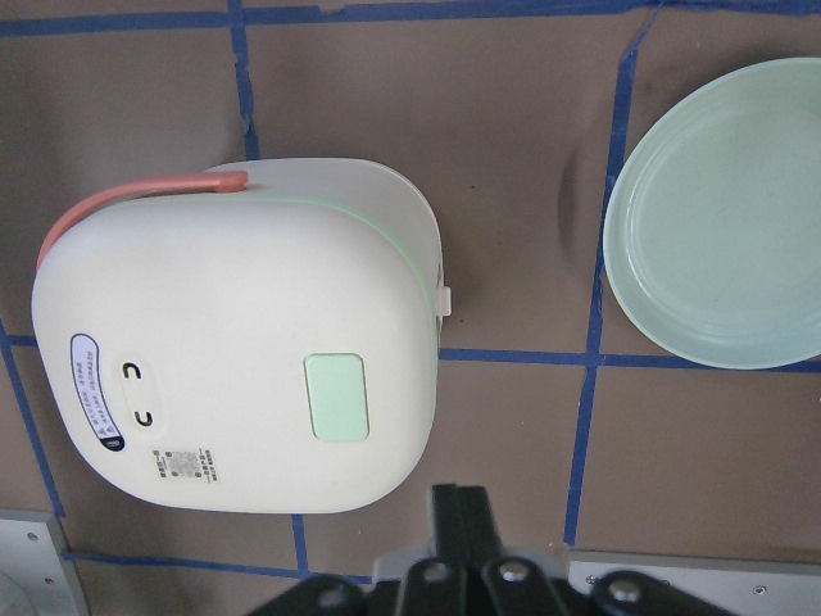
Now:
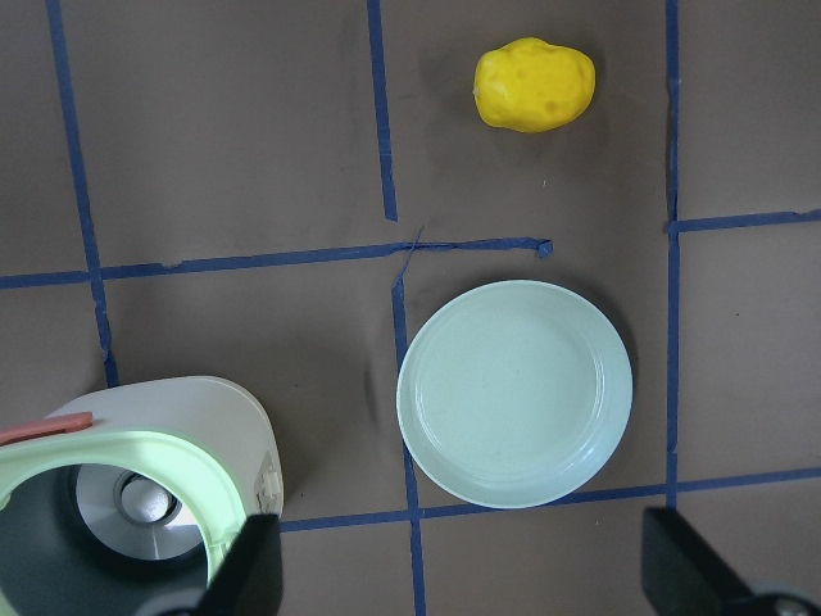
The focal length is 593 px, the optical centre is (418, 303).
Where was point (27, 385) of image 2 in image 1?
[157, 157]
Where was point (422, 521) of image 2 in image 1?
[600, 369]
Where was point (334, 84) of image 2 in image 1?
out of view
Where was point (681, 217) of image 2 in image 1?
out of view
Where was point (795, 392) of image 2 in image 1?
out of view
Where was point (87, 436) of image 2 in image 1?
[246, 199]
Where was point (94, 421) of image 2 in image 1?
[248, 185]
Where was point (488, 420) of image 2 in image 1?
[714, 256]
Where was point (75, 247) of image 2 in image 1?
out of view
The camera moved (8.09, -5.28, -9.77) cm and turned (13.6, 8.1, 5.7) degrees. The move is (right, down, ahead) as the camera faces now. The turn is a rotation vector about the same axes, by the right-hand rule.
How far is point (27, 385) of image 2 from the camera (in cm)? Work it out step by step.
In image 1: (157, 157)
Lens distortion: small
Without the rotation = (157, 157) rotated by (-13.6, -8.1, -5.7) degrees = (51, 327)
Disparity in y = 327 − 385 = -58 px
Pixels from centre = 327 − 303 = 24 px
Depth = (focal length × move down − pixels from centre × move ahead) / disparity = (593 × (-5.28) − 24 × (-9.77)) / (-58) = (-3131.04 − (-234.48)) / (-58) = -2896.56 / (-58) = 49.9 cm
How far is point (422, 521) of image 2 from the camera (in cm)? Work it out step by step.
In image 1: (600, 369)
Lens distortion: small
Without the rotation = (600, 369) rotated by (-13.6, -8.1, -5.7) degrees = (531, 498)
Disparity in x = 531 − 422 = 109 px
Pixels from centre = 531 − 418 = 113 px
Depth = (focal length × move right − pixels from centre × move ahead) / disparity = (593 × 8.09 − 113 × (-9.77)) / 109 = (4797.37 − (-1104.01)) / 109 = 5901.38 / 109 = 54.1 cm
